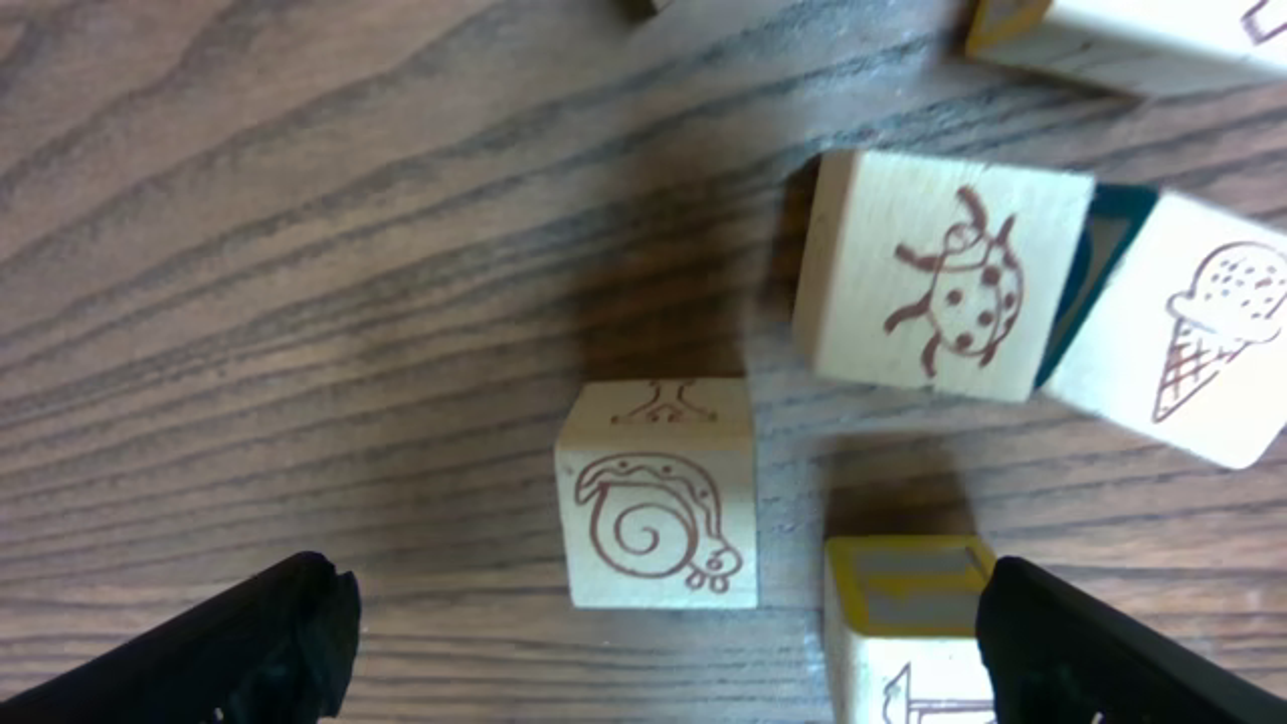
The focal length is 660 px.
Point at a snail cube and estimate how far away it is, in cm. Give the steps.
Position in the image: (654, 451)
Opposite edges: (561, 498), (755, 492)
Size in pixels = √((755 − 561)² + (498 − 492)²) = 194 px
Actual size ≈ 2.9 cm
Depth = focal length × actual size ÷ size in pixels = 660 × 2.9 ÷ 194 = 9.9 cm
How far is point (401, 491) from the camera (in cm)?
13.8
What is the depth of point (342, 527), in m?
0.143
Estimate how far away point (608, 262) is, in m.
0.119
